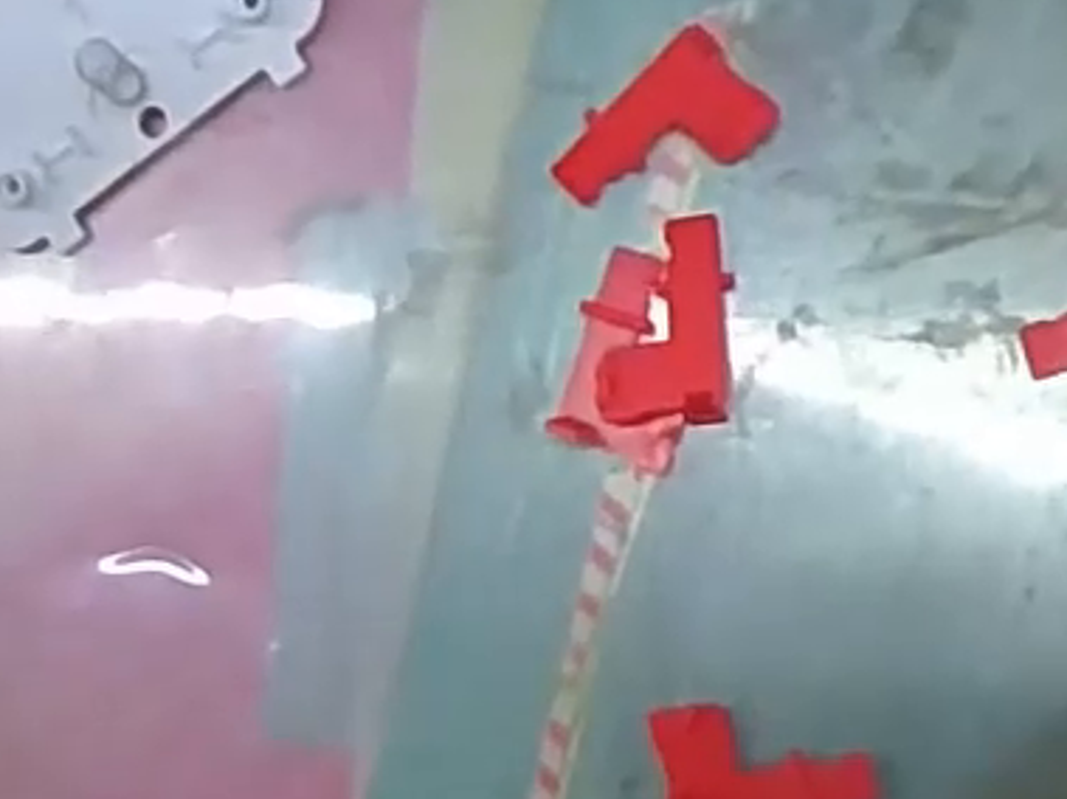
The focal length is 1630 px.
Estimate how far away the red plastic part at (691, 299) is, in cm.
29.5
